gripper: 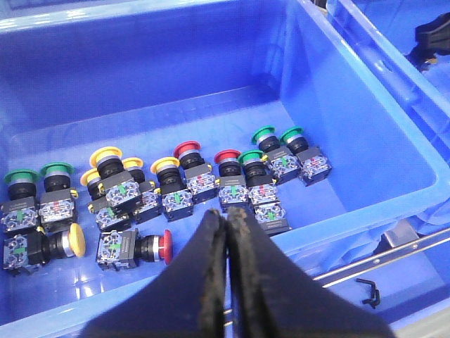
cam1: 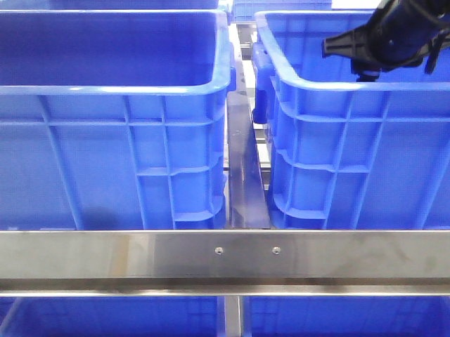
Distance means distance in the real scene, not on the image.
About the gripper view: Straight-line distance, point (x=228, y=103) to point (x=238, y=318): 472 mm.
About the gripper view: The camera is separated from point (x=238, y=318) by 84 mm.
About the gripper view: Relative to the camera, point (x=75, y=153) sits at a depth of 471 mm.
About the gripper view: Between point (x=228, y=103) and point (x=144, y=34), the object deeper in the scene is point (x=228, y=103).
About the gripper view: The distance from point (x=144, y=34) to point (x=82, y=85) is 108 mm.
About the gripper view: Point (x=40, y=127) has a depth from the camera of 484 mm.
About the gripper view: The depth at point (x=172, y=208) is 406 mm.
